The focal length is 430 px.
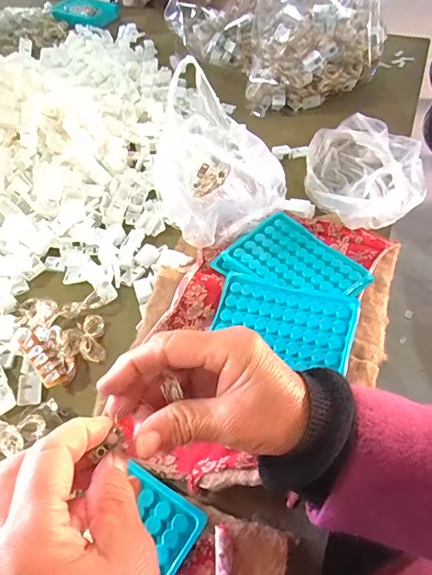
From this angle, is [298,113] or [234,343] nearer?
[234,343]

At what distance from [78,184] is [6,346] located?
22.3 cm

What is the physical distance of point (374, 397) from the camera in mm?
280

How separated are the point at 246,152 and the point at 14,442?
350 mm

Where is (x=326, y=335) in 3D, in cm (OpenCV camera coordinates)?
(10.0, 4.3, 39.0)

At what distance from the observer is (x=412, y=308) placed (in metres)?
1.274

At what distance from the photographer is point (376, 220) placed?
475mm

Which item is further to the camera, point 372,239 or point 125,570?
point 372,239

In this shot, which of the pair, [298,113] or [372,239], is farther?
[298,113]

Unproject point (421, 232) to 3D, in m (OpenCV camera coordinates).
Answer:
(0.667, -0.180, 1.397)

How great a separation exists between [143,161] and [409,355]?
36.56 inches

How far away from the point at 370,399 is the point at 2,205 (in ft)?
1.514

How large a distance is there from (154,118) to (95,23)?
47.9 centimetres

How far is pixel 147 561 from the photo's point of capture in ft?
0.642

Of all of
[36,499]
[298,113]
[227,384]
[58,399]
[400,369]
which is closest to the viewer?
[36,499]

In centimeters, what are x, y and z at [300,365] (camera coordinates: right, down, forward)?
(7.5, 6.9, 38.0)

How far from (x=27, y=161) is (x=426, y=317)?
1144 millimetres

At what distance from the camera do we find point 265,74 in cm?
66.8

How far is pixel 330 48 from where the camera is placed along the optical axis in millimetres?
627

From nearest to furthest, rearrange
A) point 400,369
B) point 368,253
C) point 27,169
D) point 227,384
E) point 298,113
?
point 227,384, point 368,253, point 27,169, point 298,113, point 400,369

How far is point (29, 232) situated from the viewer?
1.633 feet

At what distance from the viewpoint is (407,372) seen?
114.0cm

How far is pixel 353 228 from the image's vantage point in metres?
0.488
